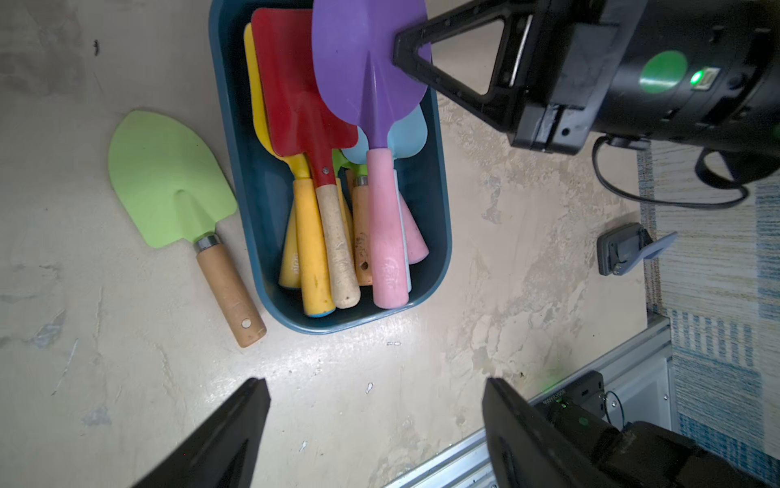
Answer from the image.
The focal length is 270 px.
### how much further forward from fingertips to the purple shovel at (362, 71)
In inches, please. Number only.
5.1

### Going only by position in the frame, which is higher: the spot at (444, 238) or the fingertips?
the spot at (444, 238)

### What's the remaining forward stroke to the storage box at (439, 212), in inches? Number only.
6.5

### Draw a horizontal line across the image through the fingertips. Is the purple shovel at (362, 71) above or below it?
above

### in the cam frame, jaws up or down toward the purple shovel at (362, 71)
up

